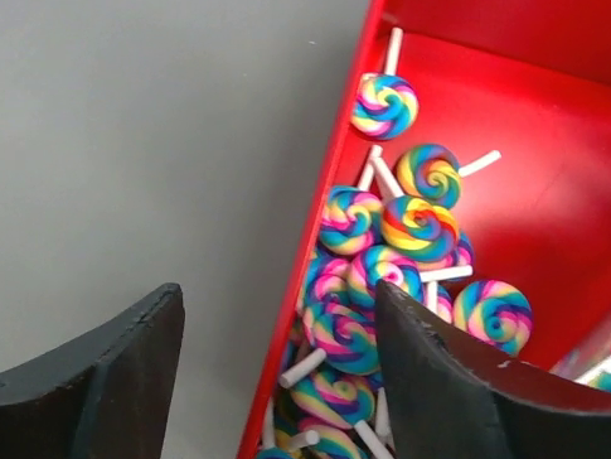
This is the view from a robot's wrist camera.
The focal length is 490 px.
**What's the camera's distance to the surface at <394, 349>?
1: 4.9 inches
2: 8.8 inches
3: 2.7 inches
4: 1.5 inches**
1

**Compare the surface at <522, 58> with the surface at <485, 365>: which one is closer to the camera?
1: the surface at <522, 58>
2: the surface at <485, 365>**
2

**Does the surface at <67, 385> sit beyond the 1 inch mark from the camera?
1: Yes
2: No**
1

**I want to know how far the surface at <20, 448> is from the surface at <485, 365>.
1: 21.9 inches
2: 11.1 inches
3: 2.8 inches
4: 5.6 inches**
3

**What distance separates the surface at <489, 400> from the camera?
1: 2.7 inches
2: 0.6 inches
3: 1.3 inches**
1

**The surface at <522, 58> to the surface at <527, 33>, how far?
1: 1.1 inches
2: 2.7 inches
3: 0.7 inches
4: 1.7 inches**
3

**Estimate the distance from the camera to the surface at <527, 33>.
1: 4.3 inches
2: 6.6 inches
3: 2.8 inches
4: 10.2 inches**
2

